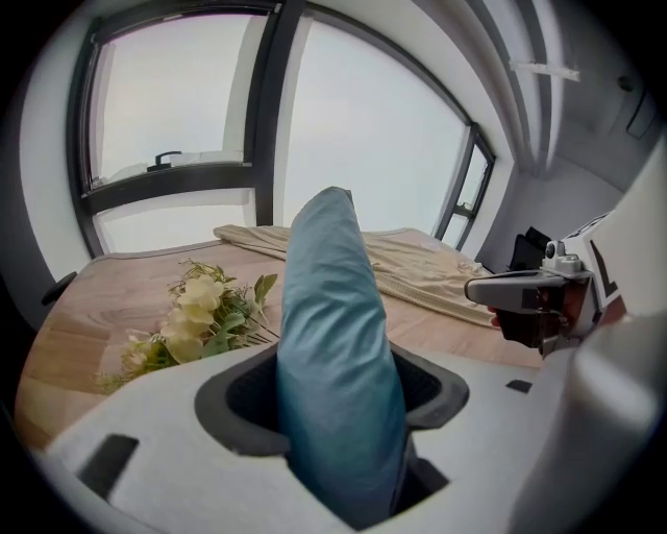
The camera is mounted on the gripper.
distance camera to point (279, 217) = 769 mm
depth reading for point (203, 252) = 315 mm
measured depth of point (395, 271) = 343 mm
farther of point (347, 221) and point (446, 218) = point (446, 218)
